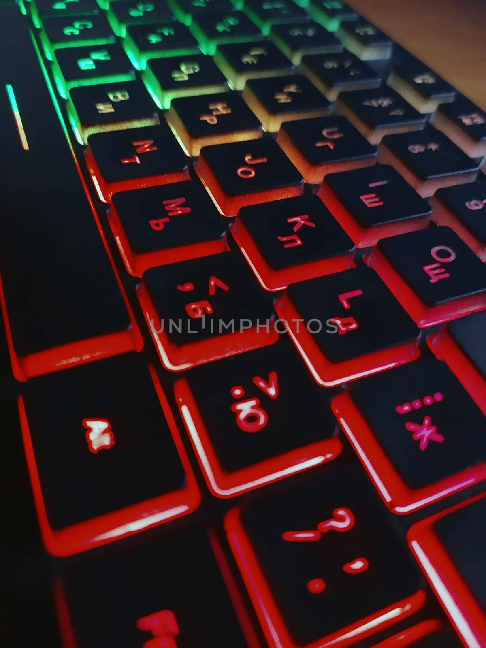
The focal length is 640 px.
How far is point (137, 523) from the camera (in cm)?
7.1
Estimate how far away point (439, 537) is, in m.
0.07
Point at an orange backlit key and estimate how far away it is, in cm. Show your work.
Position in the image: (248, 173)
Endpoints: (197, 169), (301, 177)
Span in the image = sqrt((301 - 197)**2 + (177 - 169)**2) = 104 px
Real span ~ 1.6 cm
Depth = focal length * real span / span in the image = 640 * 1.6 / 104 = 9.8 cm
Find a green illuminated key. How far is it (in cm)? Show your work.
Position in the image: (182, 77)
Endpoints: (143, 80), (223, 76)
Span in the image = sqrt((223 - 143)**2 + (80 - 76)**2) = 80 px
Real span ~ 1.4 cm
Depth = focal length * real span / span in the image = 640 * 1.4 / 80 = 11.2 cm
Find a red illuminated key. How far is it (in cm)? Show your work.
Position in the image: (102, 454)
Endpoints: (90, 365), (114, 538)
Span in the image = sqrt((114 - 90)**2 + (538 - 365)**2) = 175 px
Real span ~ 2.0 cm
Depth = focal length * real span / span in the image = 640 * 2.0 / 175 = 7.3 cm
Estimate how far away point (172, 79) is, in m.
0.11
